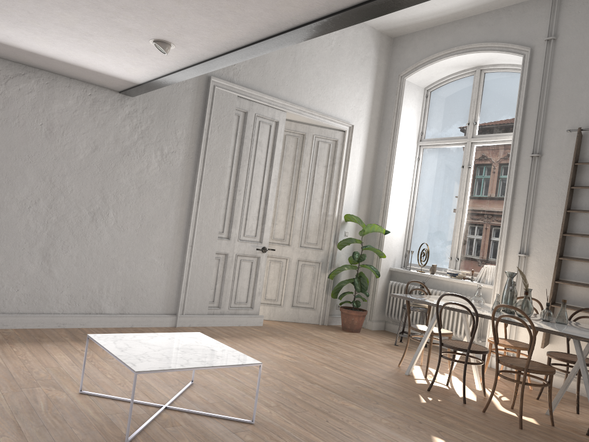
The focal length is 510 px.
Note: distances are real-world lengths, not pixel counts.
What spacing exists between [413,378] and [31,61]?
4.63 meters

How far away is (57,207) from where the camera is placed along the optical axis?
16.4 feet

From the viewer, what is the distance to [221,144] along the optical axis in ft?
20.0

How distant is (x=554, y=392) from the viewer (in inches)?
205

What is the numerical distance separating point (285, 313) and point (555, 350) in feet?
11.2

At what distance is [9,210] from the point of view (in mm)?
4755

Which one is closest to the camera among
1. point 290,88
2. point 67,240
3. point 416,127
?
point 67,240

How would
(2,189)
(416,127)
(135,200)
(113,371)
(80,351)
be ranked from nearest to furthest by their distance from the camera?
(113,371)
(80,351)
(2,189)
(135,200)
(416,127)

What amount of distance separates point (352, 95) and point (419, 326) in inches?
141

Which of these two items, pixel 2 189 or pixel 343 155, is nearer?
pixel 2 189

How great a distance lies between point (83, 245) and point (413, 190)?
480 centimetres

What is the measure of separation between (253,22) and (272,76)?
3526mm

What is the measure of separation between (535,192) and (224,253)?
3727 mm

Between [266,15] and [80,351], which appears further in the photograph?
[80,351]

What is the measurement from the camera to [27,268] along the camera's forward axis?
4.89m

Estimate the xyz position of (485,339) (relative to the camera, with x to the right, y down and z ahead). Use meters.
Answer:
(2.40, 1.43, 6.40)

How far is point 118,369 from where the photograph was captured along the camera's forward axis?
4.02 meters

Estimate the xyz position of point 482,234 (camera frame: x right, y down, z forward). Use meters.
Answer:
(2.53, 0.12, 6.86)

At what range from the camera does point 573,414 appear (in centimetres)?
451

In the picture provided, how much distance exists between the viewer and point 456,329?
6.58 meters

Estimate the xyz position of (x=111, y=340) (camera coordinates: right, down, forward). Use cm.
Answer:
(-119, 75, 333)

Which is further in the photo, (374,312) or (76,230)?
(374,312)

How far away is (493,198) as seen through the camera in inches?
267
